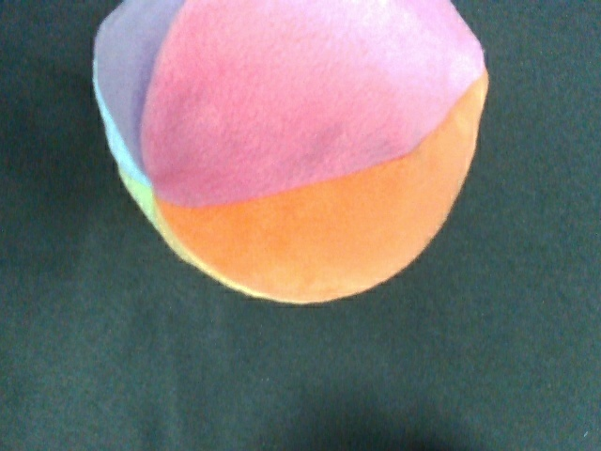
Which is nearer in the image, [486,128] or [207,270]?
[207,270]

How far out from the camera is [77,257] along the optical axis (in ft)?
0.747

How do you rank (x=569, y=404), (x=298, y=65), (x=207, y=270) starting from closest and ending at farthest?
(x=298, y=65), (x=207, y=270), (x=569, y=404)

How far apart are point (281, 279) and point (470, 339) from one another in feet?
0.350

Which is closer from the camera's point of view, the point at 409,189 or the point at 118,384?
the point at 409,189

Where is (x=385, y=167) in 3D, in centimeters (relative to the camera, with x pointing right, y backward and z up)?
(1.9, -13.0, 1.3)

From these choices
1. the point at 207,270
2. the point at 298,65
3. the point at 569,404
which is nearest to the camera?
the point at 298,65

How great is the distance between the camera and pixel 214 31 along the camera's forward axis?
0.122 meters

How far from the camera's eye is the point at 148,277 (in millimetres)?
227

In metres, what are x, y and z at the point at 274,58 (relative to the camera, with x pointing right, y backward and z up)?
(-0.006, -0.122, 0.036)

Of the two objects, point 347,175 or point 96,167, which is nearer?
point 347,175

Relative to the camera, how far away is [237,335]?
0.741 feet

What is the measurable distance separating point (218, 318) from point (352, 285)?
0.283 feet

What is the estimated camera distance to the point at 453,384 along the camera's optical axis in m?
0.224

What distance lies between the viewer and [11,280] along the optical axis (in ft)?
0.750

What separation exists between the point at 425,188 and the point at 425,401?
11.6 centimetres

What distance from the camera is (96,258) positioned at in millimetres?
227

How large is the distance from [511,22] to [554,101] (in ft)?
0.114

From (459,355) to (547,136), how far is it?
9.1 cm

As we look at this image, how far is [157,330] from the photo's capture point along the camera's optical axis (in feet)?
0.744

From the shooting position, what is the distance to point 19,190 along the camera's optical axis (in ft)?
0.749

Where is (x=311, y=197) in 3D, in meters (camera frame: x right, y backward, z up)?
(0.002, -0.132, 0.007)

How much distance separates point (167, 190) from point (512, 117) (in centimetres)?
14.4
